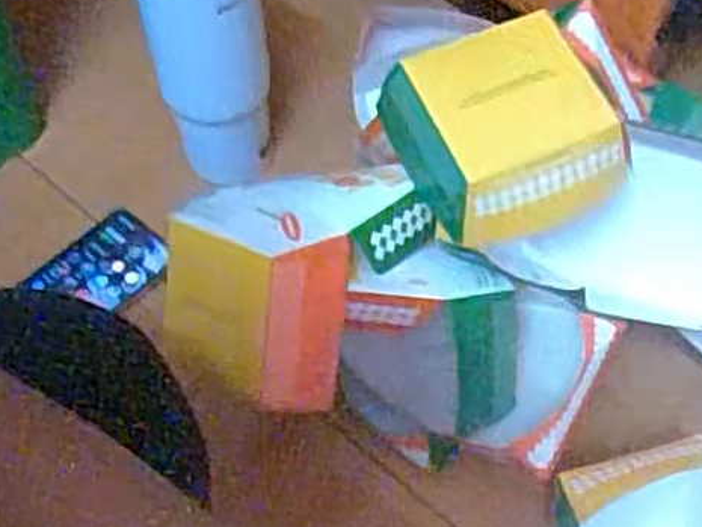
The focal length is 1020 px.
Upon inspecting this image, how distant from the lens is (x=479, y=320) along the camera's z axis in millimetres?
607

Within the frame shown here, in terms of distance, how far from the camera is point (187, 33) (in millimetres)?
725

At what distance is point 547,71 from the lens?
22.26 inches

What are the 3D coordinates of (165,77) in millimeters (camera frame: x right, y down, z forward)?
(-137, -136, 769)

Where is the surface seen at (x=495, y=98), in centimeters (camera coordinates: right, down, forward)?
(7.9, -8.9, 56.0)

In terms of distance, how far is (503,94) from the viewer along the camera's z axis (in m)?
0.560

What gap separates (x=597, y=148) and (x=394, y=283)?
0.134 m

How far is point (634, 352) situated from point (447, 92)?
272 millimetres

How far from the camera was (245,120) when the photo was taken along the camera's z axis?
0.790 meters

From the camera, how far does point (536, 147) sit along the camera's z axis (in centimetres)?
54.7

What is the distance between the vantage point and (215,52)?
0.736 metres

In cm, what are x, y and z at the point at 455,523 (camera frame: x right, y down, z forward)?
(6.8, 17.0, 65.7)

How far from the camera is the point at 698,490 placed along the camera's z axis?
2.048ft

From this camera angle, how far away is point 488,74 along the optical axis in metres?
0.568

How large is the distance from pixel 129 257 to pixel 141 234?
1.06 inches
